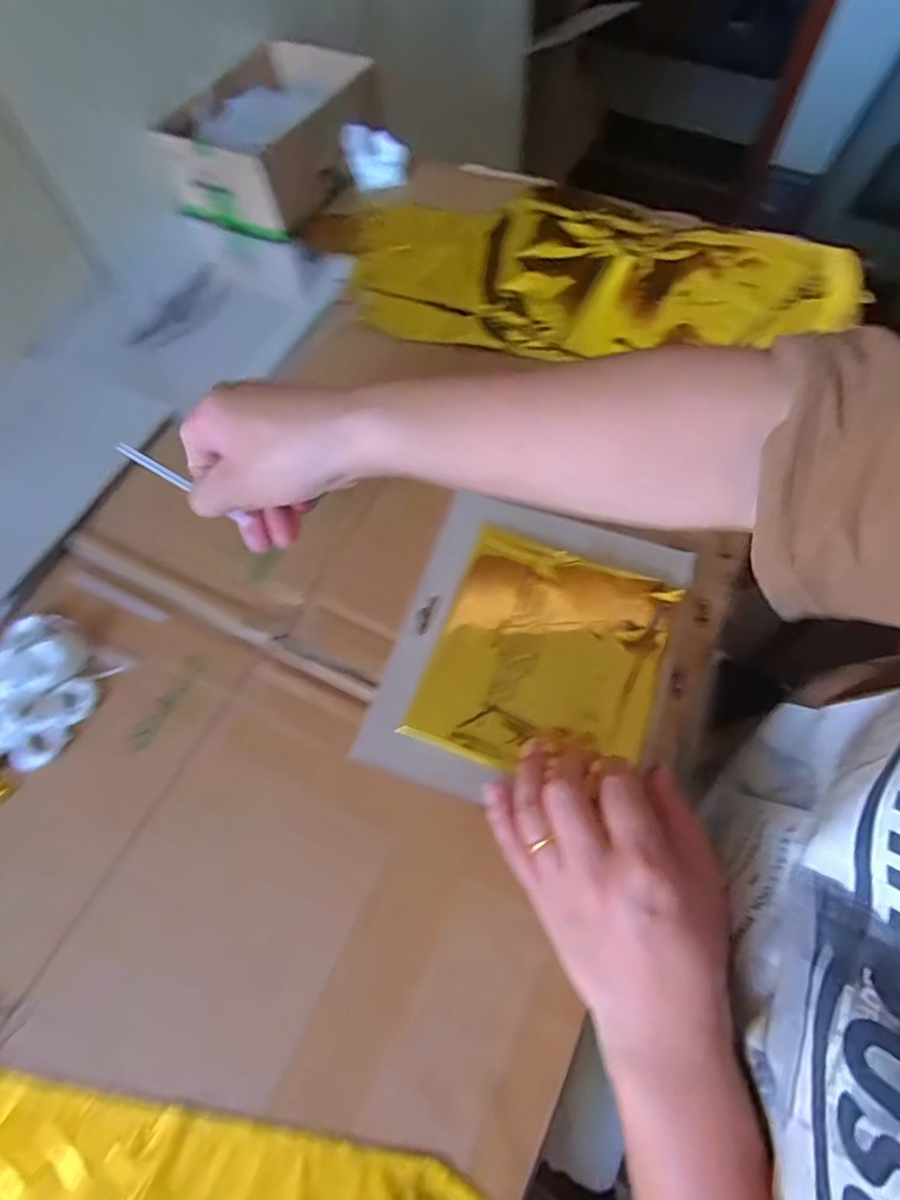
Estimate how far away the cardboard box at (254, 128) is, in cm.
54.5
